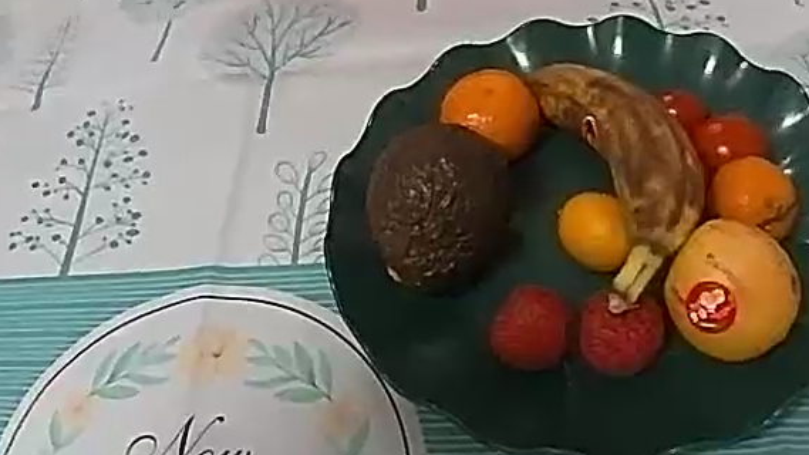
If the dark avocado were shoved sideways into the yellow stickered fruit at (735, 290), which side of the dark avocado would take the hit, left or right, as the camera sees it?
Right.
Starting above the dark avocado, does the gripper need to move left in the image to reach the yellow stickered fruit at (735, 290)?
No.
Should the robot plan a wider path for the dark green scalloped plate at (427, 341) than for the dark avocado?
Yes.
